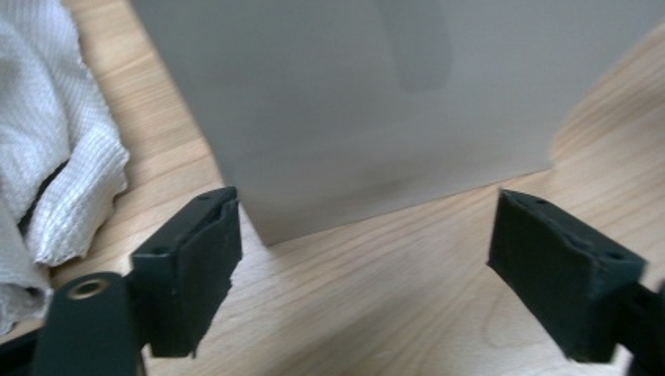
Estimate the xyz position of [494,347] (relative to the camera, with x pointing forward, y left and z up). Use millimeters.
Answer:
(122, -59, -58)

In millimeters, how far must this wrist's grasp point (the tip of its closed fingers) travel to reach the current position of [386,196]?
20

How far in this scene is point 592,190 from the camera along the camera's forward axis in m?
0.153

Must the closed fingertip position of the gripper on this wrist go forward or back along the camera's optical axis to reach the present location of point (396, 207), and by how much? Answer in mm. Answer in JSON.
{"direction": "forward", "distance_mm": 34}

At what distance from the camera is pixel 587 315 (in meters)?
0.065

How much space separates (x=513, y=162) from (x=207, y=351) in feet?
0.460

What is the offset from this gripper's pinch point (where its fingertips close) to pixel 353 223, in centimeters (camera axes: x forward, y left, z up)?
(3.4, 0.1, -0.9)

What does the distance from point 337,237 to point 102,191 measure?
3.90 inches

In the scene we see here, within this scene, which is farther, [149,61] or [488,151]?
[149,61]

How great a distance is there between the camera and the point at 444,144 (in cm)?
10.9

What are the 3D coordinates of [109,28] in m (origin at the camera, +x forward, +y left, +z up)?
(0.207, 0.137, 0.098)

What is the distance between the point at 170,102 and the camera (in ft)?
0.587

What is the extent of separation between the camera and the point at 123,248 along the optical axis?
0.461 ft

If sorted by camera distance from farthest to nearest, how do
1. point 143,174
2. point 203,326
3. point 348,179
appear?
point 143,174, point 348,179, point 203,326

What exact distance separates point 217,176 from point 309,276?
0.209ft

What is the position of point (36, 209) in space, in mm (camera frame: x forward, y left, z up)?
(135, 118, -9)

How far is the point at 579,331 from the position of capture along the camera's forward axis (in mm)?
66

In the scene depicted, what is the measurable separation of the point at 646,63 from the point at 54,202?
0.308 m

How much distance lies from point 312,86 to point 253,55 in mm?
15

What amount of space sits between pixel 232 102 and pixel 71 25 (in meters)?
0.187

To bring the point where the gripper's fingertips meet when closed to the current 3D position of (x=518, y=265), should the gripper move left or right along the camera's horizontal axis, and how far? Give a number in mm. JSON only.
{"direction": "right", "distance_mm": 36}

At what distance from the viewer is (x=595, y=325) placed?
0.065 metres

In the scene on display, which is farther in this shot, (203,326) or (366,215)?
(366,215)

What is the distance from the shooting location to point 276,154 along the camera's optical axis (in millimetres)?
92

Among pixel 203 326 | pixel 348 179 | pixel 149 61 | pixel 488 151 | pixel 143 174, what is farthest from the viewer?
pixel 149 61

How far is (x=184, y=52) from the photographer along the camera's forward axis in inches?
2.76

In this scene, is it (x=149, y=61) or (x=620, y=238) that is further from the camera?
(x=149, y=61)
